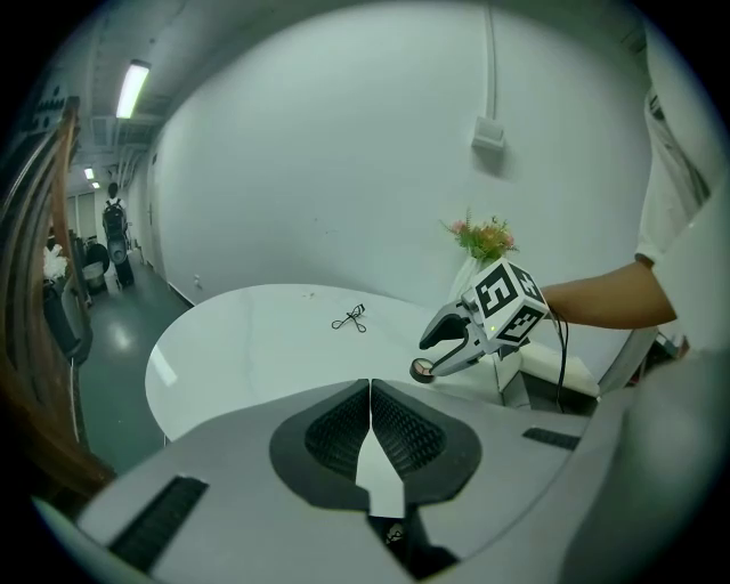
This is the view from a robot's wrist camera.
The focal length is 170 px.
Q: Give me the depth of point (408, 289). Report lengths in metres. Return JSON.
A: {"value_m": 0.583}
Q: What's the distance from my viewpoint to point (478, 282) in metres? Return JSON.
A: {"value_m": 0.210}
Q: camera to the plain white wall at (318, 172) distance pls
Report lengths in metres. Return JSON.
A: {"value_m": 0.544}
